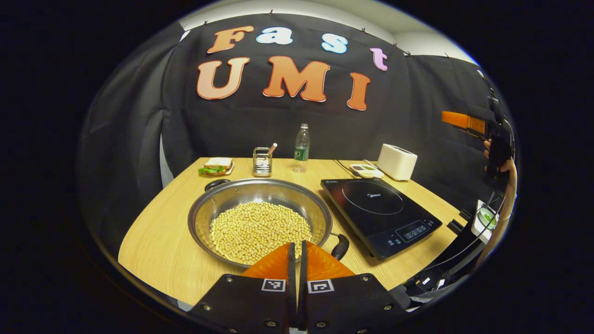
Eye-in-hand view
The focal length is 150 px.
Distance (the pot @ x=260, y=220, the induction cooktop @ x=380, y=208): 303 millimeters
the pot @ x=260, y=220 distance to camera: 306 millimeters
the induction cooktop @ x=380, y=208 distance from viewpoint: 332 millimeters
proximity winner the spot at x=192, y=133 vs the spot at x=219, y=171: the spot at x=219, y=171
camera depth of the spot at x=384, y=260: 182 millimeters
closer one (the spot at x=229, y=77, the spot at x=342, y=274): the spot at x=342, y=274
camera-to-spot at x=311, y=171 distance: 666 millimeters
